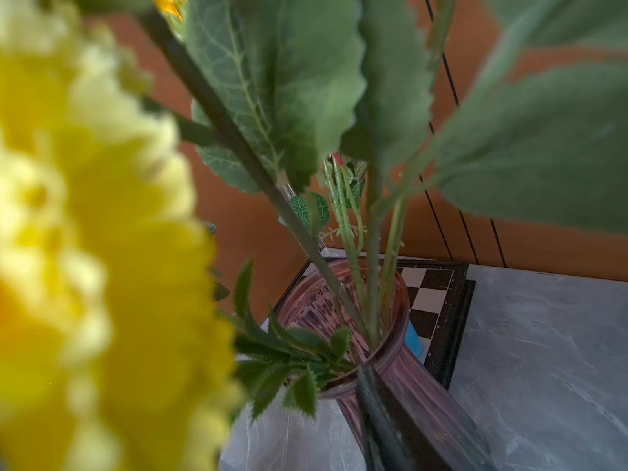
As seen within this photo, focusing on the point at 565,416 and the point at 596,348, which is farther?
the point at 596,348

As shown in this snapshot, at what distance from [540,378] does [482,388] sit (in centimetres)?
5.1

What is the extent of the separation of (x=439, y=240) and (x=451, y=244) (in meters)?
0.019

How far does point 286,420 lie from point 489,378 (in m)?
0.261

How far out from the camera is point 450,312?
344 mm

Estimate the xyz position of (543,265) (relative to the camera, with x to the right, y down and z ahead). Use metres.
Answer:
(0.303, 0.037, 0.382)

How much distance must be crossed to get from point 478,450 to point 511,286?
211 mm

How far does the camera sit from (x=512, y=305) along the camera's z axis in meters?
0.352

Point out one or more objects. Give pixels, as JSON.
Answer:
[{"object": "blurred carnation", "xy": [46, 265]}]

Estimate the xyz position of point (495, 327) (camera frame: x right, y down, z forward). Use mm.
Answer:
(216, 103, 341)

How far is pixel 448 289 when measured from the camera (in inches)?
14.45

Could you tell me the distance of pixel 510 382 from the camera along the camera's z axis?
0.293 m

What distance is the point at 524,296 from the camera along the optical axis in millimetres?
352

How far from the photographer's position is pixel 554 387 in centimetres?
27.4

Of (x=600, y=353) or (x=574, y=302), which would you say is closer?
(x=600, y=353)

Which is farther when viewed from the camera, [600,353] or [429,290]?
[429,290]

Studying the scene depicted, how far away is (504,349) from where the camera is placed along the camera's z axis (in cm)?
31.9

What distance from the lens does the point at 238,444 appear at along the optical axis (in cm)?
38.9
